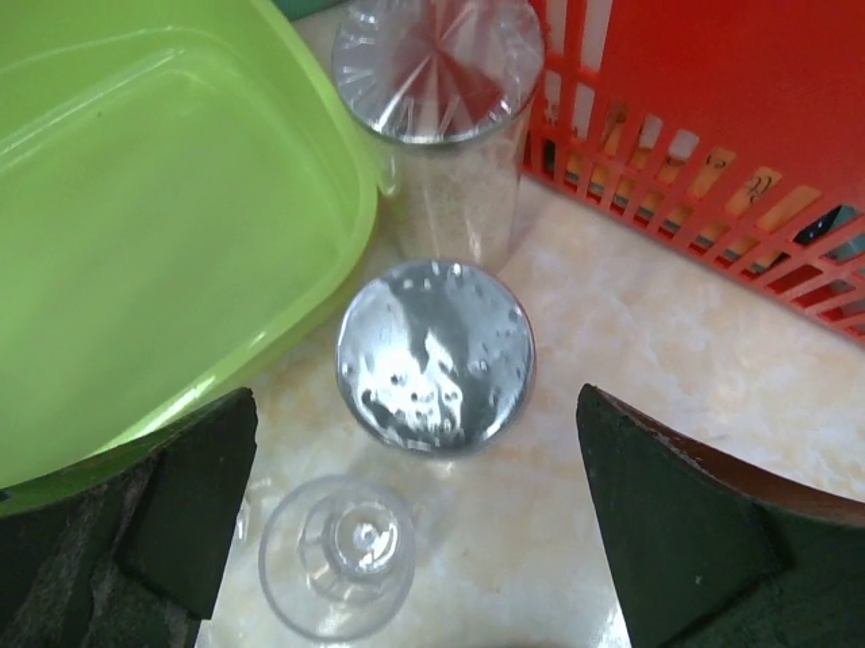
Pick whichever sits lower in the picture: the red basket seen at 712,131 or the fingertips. the fingertips
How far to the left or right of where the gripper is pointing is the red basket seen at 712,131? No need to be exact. 11 cm to the right
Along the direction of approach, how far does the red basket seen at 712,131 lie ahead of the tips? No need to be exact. 10 cm
